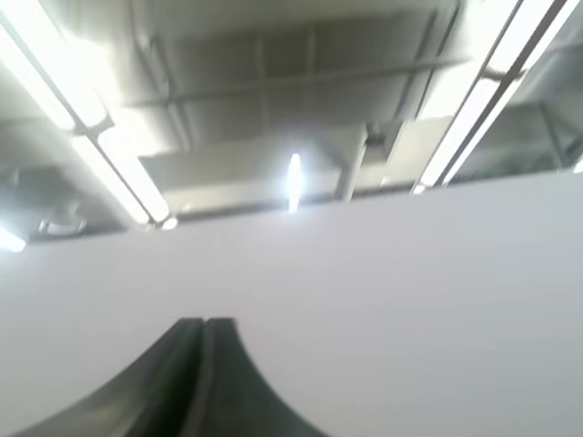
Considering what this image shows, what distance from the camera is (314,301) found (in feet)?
1.807

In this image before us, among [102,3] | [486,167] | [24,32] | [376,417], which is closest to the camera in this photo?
[376,417]

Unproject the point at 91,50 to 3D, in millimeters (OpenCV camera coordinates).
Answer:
(-819, -690, 1971)

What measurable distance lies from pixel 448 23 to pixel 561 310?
184.7 centimetres

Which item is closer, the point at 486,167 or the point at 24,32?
the point at 24,32

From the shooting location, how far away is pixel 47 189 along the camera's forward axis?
300.2cm

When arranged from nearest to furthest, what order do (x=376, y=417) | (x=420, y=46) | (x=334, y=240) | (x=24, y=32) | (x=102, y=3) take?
(x=376, y=417) < (x=334, y=240) < (x=24, y=32) < (x=102, y=3) < (x=420, y=46)

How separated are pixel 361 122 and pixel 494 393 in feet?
7.536

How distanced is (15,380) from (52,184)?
107.39 inches

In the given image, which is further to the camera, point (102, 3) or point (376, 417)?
point (102, 3)

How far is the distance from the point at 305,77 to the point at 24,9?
126.7 cm

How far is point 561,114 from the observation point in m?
2.929

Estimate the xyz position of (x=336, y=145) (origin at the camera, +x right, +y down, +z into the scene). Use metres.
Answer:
(0.276, -0.456, 3.141)

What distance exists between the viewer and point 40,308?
1.882 feet

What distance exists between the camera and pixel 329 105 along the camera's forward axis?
2506 millimetres

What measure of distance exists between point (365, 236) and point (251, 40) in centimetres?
167.1

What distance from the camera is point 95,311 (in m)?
0.565

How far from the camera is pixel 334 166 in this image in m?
3.352

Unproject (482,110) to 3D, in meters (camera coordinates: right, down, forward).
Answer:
(0.879, -0.500, 2.341)

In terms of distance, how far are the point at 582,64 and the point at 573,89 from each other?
213mm

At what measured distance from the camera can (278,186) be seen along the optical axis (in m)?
3.534

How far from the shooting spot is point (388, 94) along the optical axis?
8.133 feet

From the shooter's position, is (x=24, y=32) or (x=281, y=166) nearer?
(x=24, y=32)
